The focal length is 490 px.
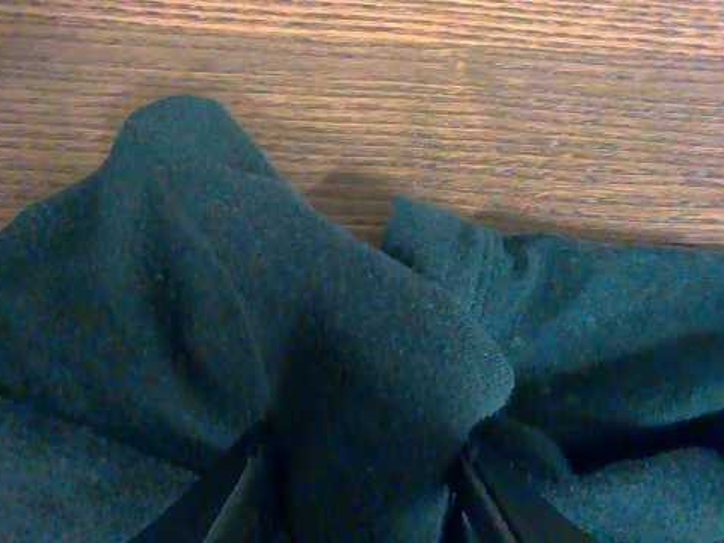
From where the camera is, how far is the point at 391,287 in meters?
0.088

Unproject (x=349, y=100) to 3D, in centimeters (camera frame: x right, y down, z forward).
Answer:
(-0.3, -4.0, 11.6)

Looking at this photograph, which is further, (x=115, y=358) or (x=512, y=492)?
(x=115, y=358)

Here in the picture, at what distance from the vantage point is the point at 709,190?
0.119m

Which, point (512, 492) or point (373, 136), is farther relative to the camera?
point (373, 136)

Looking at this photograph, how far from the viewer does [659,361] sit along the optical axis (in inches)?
4.36

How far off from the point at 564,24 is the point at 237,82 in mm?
82

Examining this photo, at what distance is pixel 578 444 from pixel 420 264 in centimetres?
5.4

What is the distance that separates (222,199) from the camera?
3.87 inches

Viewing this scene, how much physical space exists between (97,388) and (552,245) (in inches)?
4.01

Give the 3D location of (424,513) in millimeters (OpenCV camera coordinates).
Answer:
(10, 40, 81)

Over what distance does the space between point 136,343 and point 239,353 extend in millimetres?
22

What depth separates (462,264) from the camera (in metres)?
0.105

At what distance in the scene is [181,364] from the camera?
0.099m

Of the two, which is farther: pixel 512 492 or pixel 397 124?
pixel 397 124

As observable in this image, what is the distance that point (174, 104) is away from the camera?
10.5 cm

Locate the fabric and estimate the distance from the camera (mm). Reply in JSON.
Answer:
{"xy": [335, 347], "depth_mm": 88}

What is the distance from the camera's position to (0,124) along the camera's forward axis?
0.110 m
